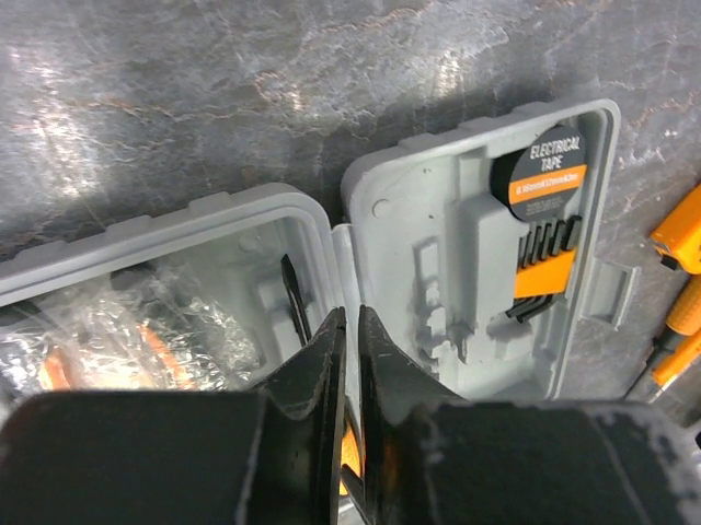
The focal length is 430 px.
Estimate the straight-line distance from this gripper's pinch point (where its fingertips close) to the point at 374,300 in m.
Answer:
0.044

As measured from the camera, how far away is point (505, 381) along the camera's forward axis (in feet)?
0.910

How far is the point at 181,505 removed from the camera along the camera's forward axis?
0.029 metres

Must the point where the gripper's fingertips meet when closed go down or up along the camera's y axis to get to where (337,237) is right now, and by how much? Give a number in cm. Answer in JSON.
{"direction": "up", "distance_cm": 2.9}

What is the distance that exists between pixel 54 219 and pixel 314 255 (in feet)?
0.272

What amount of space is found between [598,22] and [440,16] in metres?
0.076

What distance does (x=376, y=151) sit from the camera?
16.5cm

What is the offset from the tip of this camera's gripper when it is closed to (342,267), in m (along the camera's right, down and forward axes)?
(-0.003, -0.018, 0.010)

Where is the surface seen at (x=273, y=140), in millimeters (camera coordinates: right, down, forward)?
(-29, -43, 148)

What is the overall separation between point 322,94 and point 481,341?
5.90 inches

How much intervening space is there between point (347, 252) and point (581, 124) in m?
0.112

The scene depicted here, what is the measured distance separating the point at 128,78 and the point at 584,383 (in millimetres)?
360

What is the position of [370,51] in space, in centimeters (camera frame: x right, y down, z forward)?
(0.5, -7.2, 14.5)

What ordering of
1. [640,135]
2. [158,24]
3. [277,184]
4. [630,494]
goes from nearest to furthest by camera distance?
[630,494]
[158,24]
[277,184]
[640,135]

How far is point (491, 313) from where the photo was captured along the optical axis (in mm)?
216

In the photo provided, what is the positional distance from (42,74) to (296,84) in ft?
0.232

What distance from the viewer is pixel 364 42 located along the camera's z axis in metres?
0.143

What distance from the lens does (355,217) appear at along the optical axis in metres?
0.149

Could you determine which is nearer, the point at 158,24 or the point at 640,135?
the point at 158,24

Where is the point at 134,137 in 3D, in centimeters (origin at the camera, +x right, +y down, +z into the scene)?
(-6.8, -3.9, 13.1)

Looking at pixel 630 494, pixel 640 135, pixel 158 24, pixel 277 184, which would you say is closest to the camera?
pixel 630 494

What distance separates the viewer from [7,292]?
116 mm

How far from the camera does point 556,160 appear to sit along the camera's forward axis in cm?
17.9

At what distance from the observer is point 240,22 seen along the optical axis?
0.126 meters

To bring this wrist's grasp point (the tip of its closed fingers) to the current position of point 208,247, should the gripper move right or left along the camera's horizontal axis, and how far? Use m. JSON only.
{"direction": "left", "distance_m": 0.052}
